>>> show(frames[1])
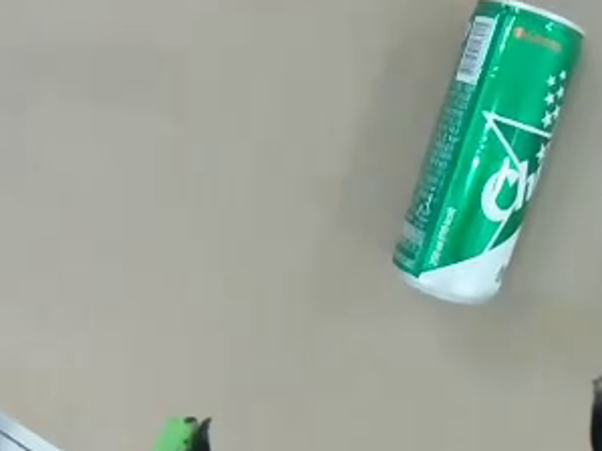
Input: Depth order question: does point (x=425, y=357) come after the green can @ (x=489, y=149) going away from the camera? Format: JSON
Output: {"estimate": true}
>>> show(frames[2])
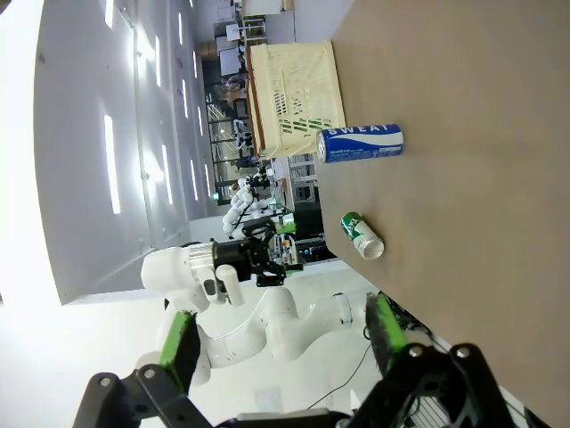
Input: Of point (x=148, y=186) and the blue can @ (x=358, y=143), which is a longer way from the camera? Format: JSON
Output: {"estimate": "point (x=148, y=186)"}
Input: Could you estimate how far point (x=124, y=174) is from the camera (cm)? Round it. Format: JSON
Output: {"estimate_cm": 333}
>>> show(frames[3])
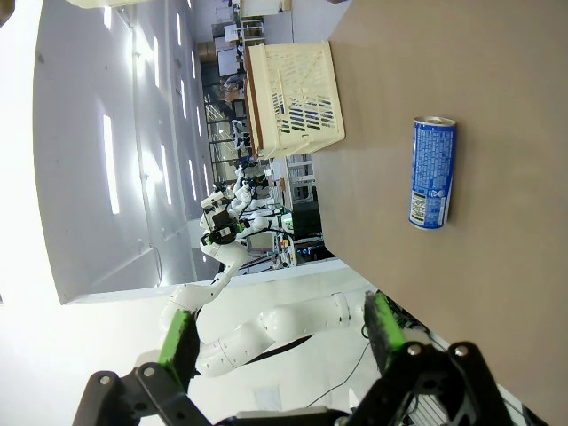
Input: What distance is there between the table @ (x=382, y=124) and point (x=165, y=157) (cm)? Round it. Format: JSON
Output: {"estimate_cm": 487}
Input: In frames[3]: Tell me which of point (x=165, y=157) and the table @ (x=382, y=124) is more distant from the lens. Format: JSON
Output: {"estimate": "point (x=165, y=157)"}
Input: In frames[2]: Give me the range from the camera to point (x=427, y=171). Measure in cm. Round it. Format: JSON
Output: {"estimate_cm": 42}
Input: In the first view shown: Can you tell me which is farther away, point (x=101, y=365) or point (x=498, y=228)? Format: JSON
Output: {"estimate": "point (x=101, y=365)"}
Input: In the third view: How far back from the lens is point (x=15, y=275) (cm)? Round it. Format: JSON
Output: {"estimate_cm": 175}
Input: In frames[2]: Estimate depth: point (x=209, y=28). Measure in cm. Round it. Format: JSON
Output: {"estimate_cm": 532}
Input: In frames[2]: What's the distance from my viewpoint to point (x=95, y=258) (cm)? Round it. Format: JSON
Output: {"estimate_cm": 247}
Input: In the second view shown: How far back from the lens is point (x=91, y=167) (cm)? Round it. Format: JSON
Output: {"estimate_cm": 255}
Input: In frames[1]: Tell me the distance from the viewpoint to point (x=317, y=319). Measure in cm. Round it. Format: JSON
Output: {"estimate_cm": 38}
